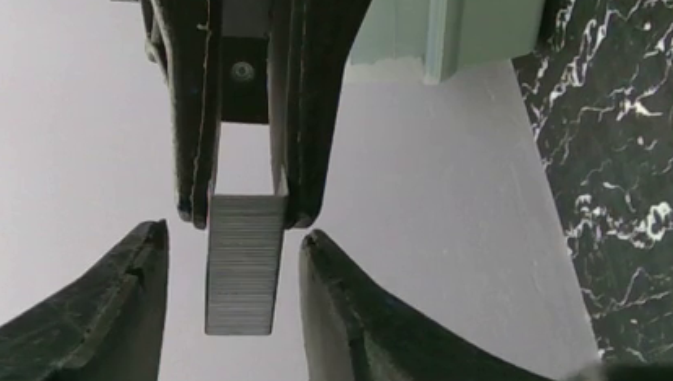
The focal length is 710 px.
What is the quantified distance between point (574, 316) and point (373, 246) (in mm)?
209

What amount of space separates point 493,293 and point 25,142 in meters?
0.538

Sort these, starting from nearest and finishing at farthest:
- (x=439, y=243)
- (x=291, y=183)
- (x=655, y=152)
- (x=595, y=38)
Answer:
(x=291, y=183) < (x=655, y=152) < (x=595, y=38) < (x=439, y=243)

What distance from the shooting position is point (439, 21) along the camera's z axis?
0.667 meters

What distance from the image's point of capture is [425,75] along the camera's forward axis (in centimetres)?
72.1

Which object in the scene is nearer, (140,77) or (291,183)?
(291,183)

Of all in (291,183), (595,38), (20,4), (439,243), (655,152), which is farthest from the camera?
(20,4)

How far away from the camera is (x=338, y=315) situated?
9.7 cm

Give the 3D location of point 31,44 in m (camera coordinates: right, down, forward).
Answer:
(-0.371, -0.177, 0.807)

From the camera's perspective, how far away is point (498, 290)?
2.455ft

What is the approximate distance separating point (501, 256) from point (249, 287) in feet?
2.122

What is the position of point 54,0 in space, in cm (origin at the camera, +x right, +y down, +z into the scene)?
(-35.2, -23.6, 82.7)

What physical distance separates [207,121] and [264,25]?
0.106ft

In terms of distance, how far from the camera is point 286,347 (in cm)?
71.2

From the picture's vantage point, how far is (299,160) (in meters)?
0.130

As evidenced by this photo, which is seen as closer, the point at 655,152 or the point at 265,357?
the point at 655,152

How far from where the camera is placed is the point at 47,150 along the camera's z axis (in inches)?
30.17

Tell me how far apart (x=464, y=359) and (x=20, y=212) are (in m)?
0.752

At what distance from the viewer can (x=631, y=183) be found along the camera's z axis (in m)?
0.608

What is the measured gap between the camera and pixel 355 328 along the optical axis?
0.091m

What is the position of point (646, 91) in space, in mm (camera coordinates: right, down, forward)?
(232, -75, 562)
